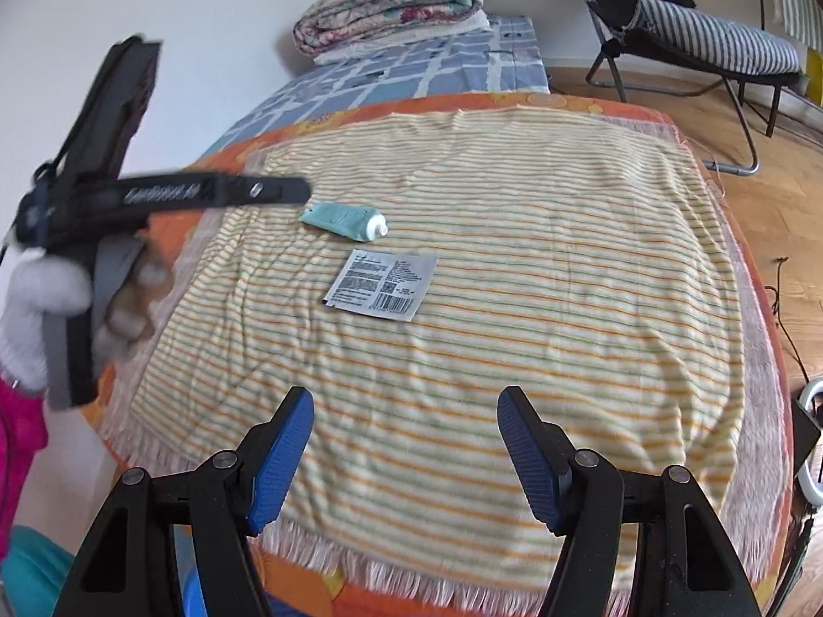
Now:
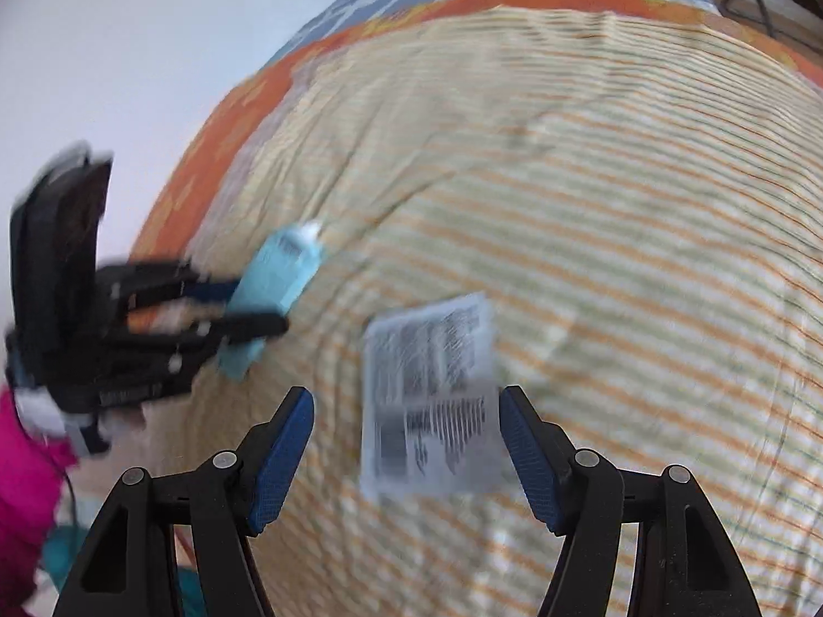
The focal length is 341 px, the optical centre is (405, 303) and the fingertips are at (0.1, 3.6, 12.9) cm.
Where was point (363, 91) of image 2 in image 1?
[308, 166]
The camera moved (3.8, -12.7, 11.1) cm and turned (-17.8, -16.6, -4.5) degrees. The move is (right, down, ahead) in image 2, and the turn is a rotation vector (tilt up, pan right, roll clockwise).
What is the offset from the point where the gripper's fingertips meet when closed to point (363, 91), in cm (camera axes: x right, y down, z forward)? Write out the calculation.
Same point in image 1: (308, 166)
Lens distortion: too large to triangulate
Estimated depth ≈ 23.9 cm
Right of the camera ≈ -3.5 cm
Down from the camera ≈ -17.4 cm
Offset = (right, down, depth) − fingertips = (-3.5, -17.4, 23.9) − (0.1, 3.6, 12.9) = (-3.6, -21.0, 11.0) cm
Between the fingers? no
